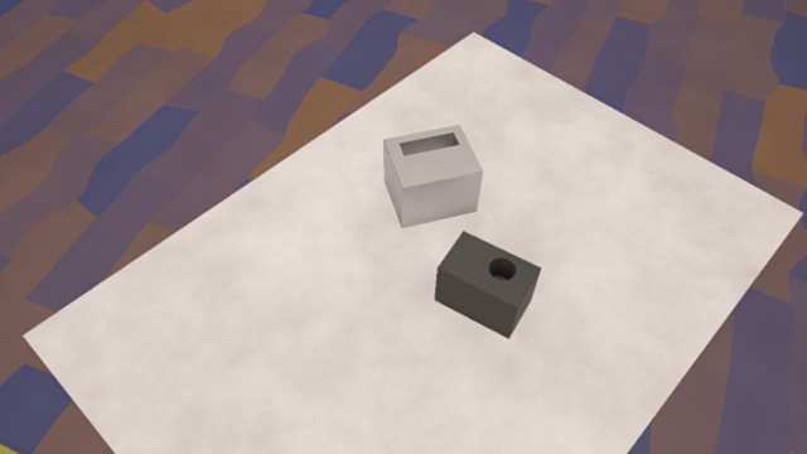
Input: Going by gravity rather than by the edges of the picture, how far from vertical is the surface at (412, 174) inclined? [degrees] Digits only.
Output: 90
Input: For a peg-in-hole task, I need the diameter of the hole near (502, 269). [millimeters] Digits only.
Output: 21
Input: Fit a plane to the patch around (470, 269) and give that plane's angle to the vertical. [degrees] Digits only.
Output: 90
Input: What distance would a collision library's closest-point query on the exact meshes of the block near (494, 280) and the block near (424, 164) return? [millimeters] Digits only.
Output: 49
